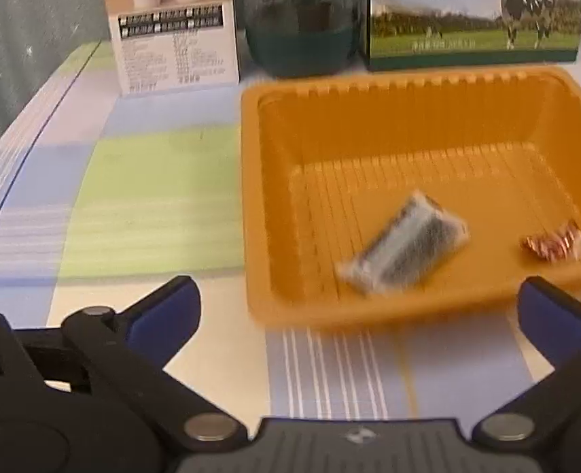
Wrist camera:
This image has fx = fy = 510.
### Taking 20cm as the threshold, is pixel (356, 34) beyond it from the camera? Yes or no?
Yes

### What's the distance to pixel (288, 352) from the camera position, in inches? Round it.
It's about 11in away.

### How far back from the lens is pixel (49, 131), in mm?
Roughly 476mm from the viewpoint.

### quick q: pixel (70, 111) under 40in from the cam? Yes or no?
Yes

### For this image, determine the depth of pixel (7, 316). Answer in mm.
Pixel (7, 316) sits about 313mm away.

